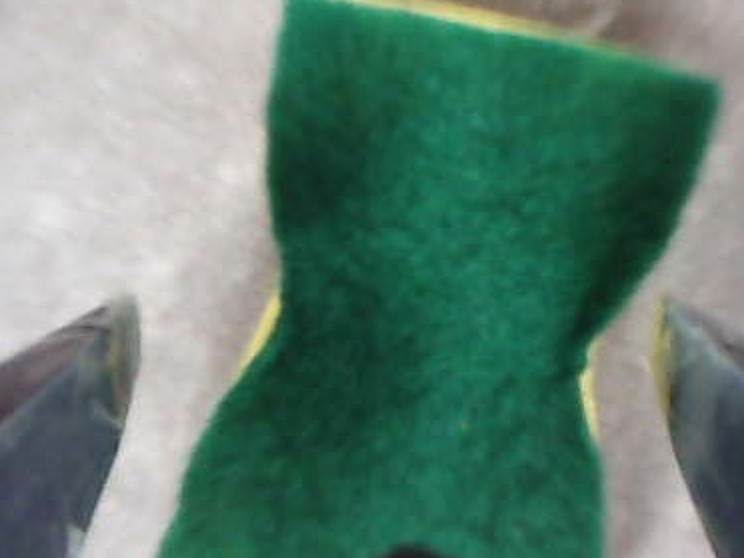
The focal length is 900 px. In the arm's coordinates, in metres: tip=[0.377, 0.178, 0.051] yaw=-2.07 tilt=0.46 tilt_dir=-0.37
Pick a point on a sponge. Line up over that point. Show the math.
Sponge: pixel (451, 347)
Spot straight below the gripper: (397, 319)
Offset right in the picture: about 0.008 m
Offset up in the picture: about -0.004 m
Picture right, in the arm's axes = (cos(yaw), sin(yaw)) = (cos(-2.07), sin(-2.07)) = (-0.479, -0.878)
Picture up, in the arm's axes = (-sin(yaw), cos(yaw)) = (0.878, -0.479)
Move = offset right * picture right + offset up * picture up = 0.008 * (-0.479, -0.878) + (-0.004) * (0.878, -0.479) = (-0.007, -0.005) m
New position = tip + move = (0.377, 0.178) + (-0.007, -0.005) = (0.370, 0.173) m
Distance to move = sqrt((-0.007)^2 + (-0.005)^2) = 0.009 m
Lined up already (within 0.02 m)? 0.009 < 0.02, so yes
